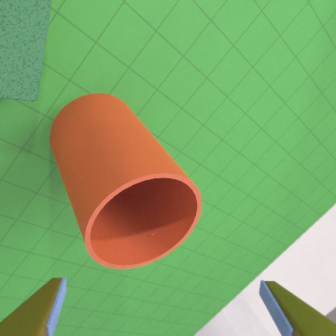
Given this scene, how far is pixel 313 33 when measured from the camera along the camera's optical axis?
0.315 meters

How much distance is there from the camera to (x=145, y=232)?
0.760 ft

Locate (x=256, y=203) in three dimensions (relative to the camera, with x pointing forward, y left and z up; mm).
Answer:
(429, -107, -44)

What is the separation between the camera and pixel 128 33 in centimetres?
23.7

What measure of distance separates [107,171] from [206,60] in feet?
0.487

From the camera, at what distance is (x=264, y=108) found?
0.341 m

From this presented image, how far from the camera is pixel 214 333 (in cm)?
237.4

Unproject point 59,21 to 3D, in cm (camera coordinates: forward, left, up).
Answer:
(21.1, 7.0, 9.5)

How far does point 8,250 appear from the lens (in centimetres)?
29.7

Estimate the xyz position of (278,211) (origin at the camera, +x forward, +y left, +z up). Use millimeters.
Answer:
(462, -143, -57)

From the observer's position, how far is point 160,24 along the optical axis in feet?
0.800

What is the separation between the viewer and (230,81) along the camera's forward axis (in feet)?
0.996

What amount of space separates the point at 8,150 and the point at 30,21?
103 millimetres

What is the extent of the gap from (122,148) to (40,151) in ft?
0.323

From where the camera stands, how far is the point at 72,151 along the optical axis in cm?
20.9
